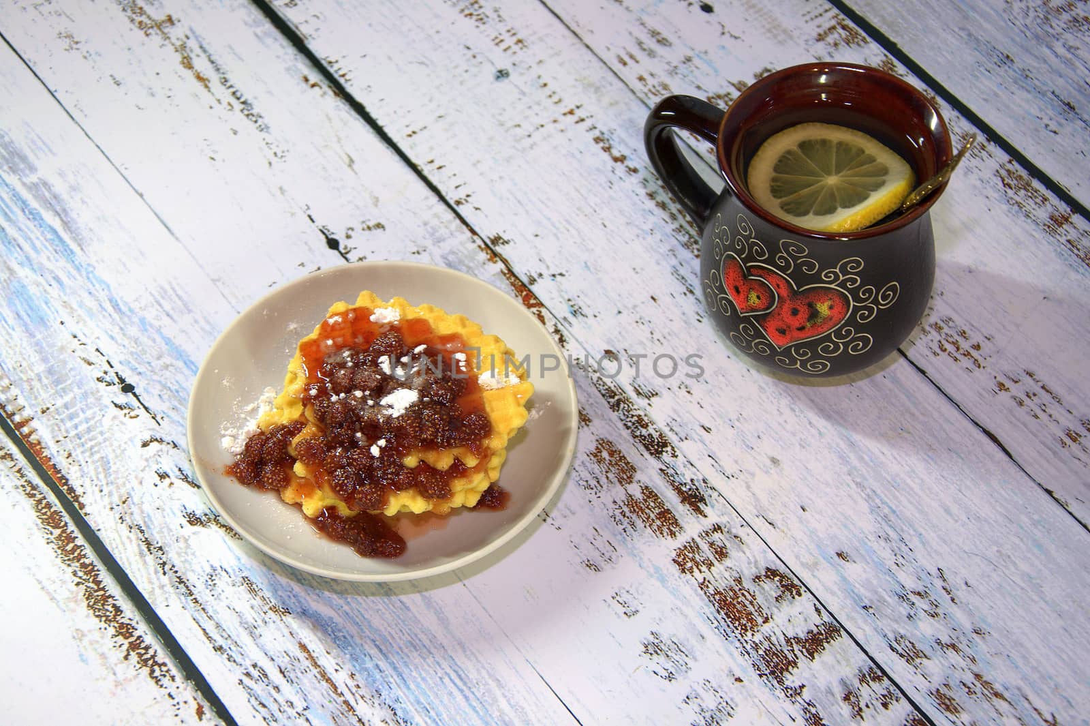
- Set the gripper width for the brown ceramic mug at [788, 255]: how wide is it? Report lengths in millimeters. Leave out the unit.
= 90
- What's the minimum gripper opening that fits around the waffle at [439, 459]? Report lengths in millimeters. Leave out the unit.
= 101
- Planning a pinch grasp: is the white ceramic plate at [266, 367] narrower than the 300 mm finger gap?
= Yep
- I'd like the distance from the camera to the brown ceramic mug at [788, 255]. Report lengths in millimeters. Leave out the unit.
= 469
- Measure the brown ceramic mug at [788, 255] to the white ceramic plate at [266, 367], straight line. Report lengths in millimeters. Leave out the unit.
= 208
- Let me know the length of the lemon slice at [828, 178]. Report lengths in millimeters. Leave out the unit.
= 58
